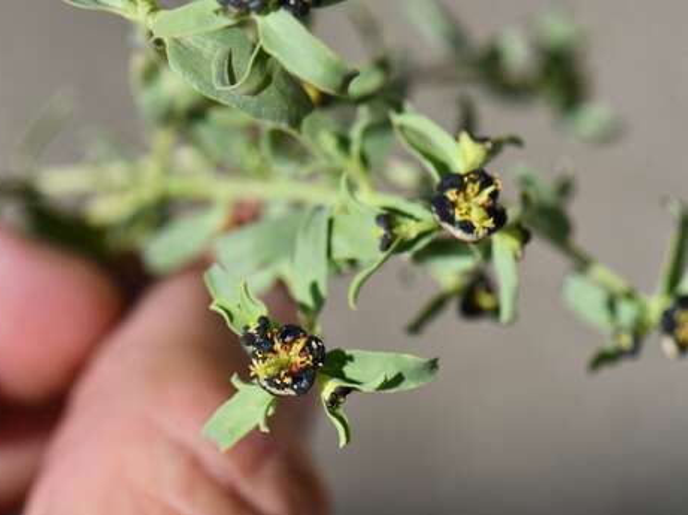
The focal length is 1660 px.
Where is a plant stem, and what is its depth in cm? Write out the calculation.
Pixel: (248, 190)
Edge pixels: (166, 185), (338, 194)
Apparent span = sqrt((338 - 166)^2 + (194 - 185)^2) = 172 px
True span ≈ 1.7 cm
Distance from the camera = focal length * true span / apparent span = 1660 * 1.7 / 172 = 16.4 cm
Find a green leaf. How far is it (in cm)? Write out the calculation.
Pixel: (242, 50)
Edge pixels: (166, 39), (306, 114)
Apparent span = sqrt((306 - 166)^2 + (114 - 39)^2) = 159 px
True span ≈ 1.1 cm
Distance from the camera = focal length * true span / apparent span = 1660 * 1.1 / 159 = 11.5 cm
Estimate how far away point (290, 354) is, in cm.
10.9
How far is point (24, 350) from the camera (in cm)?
20.1
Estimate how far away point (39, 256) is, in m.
0.194
